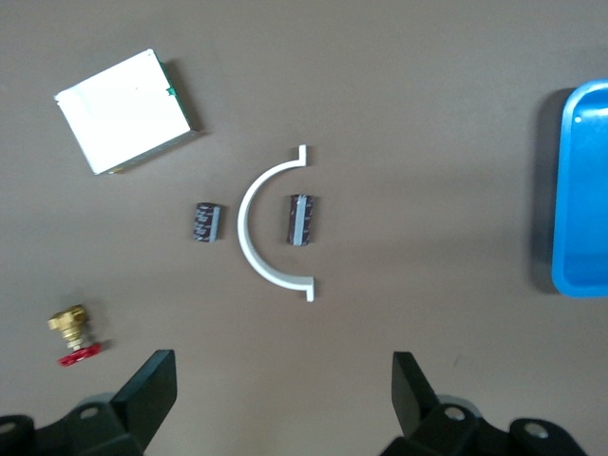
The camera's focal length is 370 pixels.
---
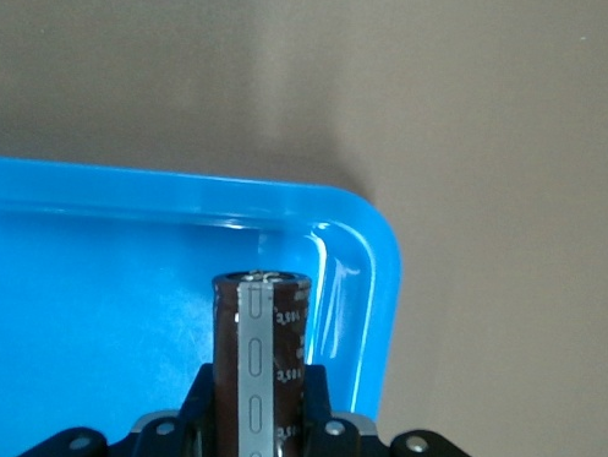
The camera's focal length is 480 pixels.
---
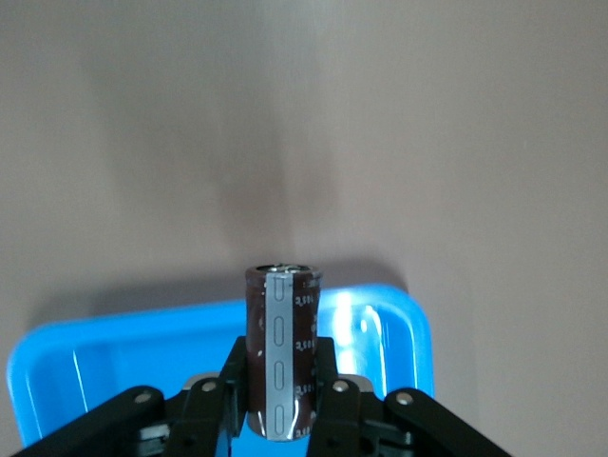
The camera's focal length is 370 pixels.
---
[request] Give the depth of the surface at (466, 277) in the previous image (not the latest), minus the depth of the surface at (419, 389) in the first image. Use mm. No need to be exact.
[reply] 115
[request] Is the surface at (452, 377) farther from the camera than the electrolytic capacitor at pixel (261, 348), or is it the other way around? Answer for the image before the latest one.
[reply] surface at (452, 377)
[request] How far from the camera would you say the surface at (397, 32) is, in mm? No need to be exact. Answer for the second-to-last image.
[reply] 199
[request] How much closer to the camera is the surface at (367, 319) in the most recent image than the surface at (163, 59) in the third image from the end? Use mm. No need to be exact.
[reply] 195
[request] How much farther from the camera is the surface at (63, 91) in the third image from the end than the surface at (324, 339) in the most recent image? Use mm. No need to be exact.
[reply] 300
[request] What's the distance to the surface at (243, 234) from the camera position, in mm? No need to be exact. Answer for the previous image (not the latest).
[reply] 205
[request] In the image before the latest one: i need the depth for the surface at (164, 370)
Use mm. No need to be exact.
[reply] 211
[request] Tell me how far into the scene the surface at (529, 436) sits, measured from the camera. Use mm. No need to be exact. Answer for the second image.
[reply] 267
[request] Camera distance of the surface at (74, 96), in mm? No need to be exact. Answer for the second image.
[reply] 180
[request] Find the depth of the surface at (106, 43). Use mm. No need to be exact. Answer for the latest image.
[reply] 225
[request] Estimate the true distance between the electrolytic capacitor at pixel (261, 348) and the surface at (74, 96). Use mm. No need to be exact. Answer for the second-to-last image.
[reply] 124
